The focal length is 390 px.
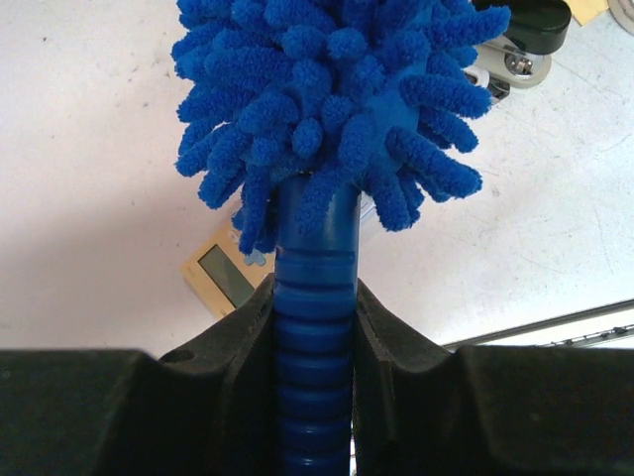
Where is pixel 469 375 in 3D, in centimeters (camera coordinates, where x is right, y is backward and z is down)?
(1.6, -4.0, 1.4)

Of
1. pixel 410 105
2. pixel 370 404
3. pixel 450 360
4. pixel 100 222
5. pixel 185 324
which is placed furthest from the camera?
pixel 100 222

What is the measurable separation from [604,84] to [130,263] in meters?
0.416

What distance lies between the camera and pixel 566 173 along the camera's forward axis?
0.963ft

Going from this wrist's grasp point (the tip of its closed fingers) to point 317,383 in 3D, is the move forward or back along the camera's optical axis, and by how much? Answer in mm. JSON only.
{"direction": "back", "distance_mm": 39}

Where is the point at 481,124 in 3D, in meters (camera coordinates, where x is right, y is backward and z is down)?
(0.131, -0.308, -0.090)

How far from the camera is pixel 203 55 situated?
104 millimetres

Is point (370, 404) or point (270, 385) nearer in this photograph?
point (370, 404)

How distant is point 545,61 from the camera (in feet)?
0.980

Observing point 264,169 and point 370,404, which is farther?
point 264,169

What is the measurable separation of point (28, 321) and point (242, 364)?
1.290ft

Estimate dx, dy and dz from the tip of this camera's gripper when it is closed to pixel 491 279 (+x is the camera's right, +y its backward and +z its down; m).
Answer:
(0.135, -0.145, 0.014)

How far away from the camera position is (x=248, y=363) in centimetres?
7.2

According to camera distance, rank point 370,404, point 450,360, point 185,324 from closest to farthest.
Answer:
point 450,360, point 370,404, point 185,324

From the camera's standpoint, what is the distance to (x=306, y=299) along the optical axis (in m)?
0.111

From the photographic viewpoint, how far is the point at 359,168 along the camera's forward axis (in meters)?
0.097

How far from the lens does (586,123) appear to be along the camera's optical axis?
294mm

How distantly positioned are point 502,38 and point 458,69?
20.9 cm

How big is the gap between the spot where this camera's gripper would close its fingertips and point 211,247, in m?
0.192

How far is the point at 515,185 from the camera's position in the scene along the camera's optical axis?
0.299m

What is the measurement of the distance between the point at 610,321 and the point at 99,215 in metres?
0.430

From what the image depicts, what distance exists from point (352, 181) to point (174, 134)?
293 millimetres

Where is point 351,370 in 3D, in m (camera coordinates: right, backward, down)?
(0.010, -0.116, 0.040)

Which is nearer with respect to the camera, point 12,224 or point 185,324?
point 185,324

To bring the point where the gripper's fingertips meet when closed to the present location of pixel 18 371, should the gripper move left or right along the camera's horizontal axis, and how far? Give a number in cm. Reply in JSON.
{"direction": "left", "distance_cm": 2.4}

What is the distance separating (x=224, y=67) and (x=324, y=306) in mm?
69

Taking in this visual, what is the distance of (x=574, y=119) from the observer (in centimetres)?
29.6
